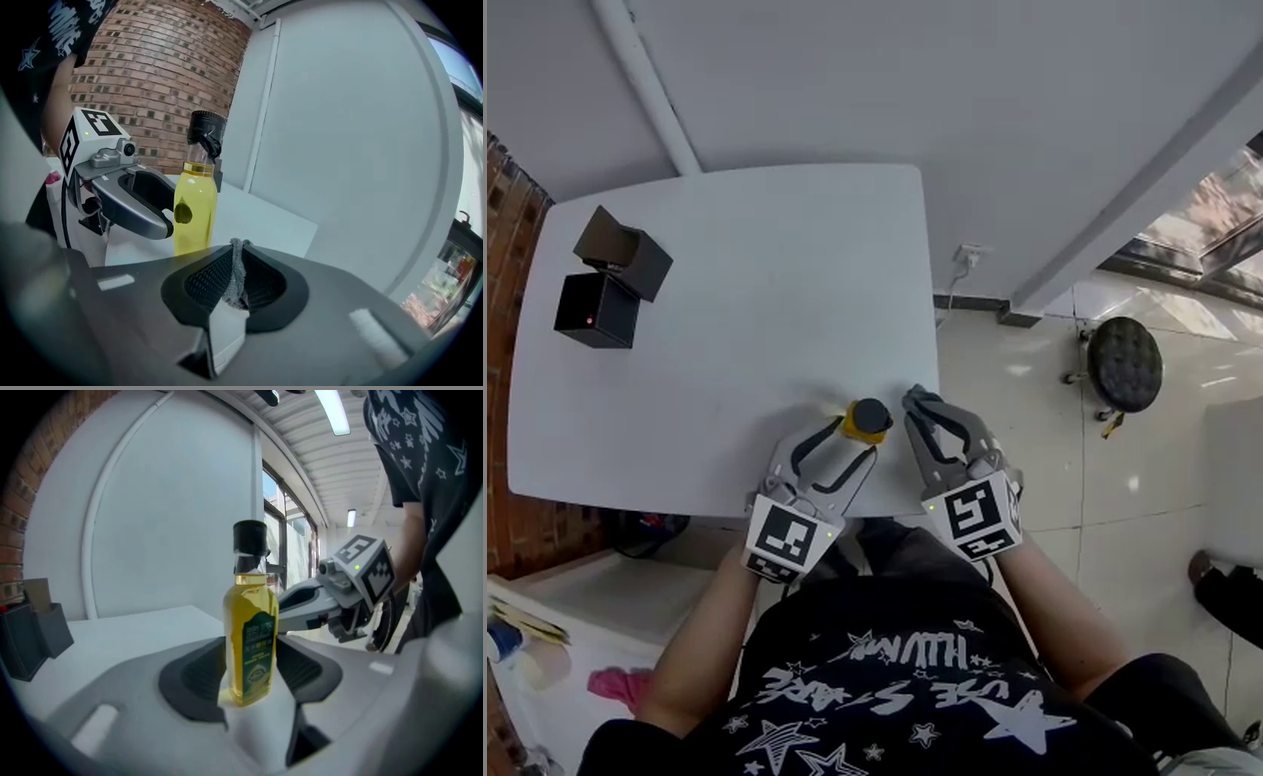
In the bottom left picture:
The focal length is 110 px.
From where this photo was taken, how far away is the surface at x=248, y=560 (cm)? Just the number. 10.6
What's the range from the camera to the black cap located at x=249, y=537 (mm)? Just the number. 104
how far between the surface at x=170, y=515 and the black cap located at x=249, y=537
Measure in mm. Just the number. 525
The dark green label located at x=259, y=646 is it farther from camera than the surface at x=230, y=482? No.
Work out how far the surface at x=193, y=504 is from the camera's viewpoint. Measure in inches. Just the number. 18.6
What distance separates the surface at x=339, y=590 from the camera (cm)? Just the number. 12.1
